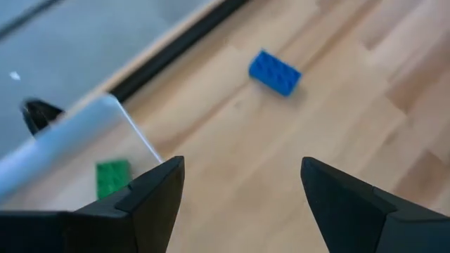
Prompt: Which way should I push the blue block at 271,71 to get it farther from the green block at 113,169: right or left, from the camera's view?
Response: right

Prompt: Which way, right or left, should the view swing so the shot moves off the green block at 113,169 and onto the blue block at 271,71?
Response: right

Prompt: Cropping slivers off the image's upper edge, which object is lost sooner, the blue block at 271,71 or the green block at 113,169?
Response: the blue block

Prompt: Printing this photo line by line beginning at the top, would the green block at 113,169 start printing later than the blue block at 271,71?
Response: yes

